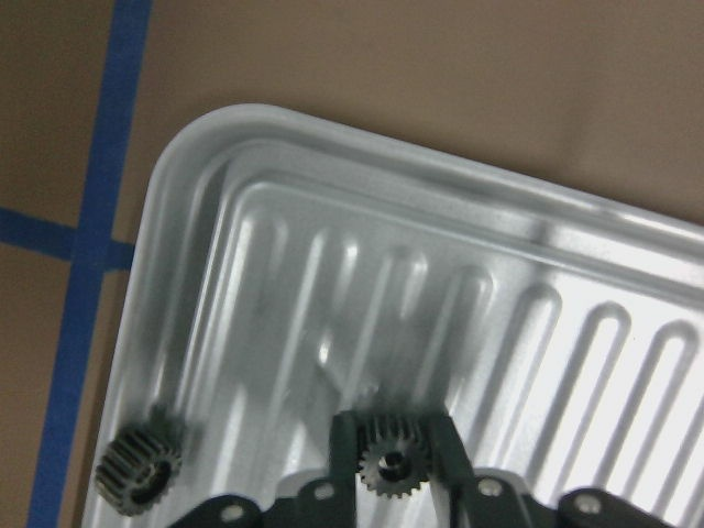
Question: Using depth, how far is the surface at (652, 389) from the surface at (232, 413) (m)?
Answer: 0.124m

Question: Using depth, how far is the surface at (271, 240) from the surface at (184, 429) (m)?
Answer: 0.064m

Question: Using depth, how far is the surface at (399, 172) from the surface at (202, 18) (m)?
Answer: 0.067m

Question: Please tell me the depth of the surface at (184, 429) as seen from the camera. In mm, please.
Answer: 155mm

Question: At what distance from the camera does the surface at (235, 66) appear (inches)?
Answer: 5.5in

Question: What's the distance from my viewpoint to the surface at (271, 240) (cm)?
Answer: 14.5cm

